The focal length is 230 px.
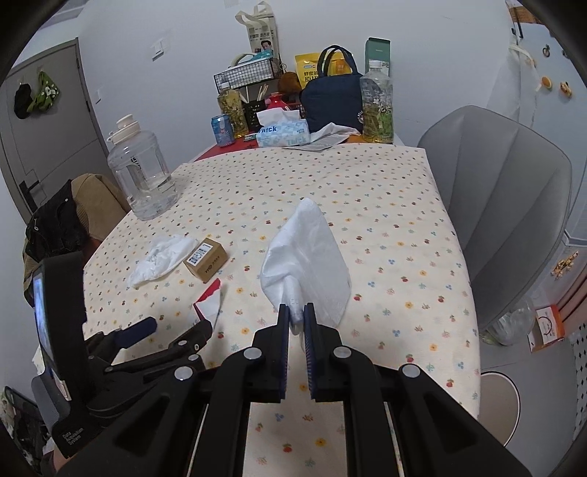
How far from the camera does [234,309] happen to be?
227mm

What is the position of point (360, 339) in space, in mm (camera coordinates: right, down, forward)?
(60, 78, 184)

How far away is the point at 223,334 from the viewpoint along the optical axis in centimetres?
20.7

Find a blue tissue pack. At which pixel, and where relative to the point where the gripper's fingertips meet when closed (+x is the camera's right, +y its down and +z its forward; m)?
(284,134), offset (-0.024, -0.342, 0.400)

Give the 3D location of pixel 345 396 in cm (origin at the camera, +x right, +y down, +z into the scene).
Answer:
(1.8, 4.9, 6.3)

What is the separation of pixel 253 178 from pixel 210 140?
2.681ft

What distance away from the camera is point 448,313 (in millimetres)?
179

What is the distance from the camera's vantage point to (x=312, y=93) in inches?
21.35

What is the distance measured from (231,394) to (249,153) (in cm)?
59.4

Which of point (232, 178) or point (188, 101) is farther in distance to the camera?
point (188, 101)

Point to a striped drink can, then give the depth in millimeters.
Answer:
(222,130), 653 millimeters

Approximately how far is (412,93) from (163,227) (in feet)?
3.346

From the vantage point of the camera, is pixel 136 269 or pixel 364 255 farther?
pixel 136 269

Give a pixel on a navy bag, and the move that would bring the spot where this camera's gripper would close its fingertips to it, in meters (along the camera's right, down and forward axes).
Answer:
(334, 99), offset (0.115, -0.473, 0.401)

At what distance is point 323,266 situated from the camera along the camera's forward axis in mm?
174

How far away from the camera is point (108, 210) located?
0.492 meters

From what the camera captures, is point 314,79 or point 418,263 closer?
point 418,263

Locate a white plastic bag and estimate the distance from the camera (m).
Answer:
(308, 264), 0.163 m

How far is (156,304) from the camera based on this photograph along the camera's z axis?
245 mm

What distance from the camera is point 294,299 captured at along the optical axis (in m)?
0.129

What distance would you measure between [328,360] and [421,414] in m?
0.041
